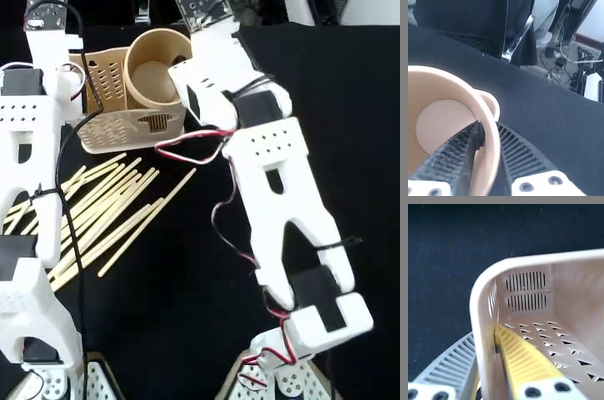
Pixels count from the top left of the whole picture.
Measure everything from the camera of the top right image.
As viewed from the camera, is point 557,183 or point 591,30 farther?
point 591,30

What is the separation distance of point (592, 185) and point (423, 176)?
0.292 meters

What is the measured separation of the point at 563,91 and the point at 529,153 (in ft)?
0.971

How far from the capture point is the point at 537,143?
310mm

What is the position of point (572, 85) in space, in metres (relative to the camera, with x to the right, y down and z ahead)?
(0.553, -0.108, 1.579)

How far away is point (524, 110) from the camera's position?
335 millimetres

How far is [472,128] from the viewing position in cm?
11.7

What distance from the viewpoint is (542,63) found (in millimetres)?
1691

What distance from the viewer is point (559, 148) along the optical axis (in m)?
0.313

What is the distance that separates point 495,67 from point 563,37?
5.222 ft

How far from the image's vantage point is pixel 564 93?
0.371m

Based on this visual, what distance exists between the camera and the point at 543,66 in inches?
66.11

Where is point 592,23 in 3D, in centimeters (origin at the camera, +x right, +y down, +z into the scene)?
(74.1, -63.8, 163.0)

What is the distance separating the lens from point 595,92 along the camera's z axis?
134.1 cm

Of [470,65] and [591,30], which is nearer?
[470,65]

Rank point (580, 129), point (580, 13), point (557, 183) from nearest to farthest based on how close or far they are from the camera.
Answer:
point (557, 183)
point (580, 129)
point (580, 13)

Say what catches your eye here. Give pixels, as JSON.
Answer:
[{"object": "cup", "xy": [430, 122]}]

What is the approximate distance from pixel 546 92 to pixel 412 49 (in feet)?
0.928
